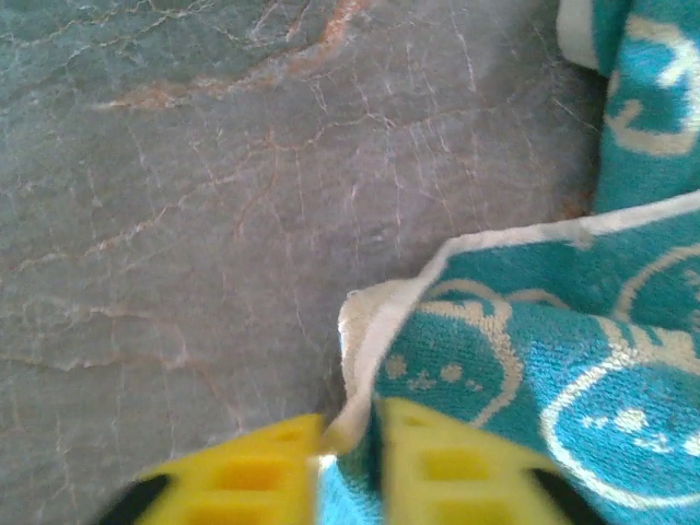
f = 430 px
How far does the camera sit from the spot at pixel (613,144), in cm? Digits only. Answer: 14.0
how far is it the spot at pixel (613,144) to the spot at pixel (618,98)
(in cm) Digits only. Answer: 1.4
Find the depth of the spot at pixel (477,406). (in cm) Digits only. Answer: 11.4
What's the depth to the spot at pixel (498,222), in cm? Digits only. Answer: 16.1
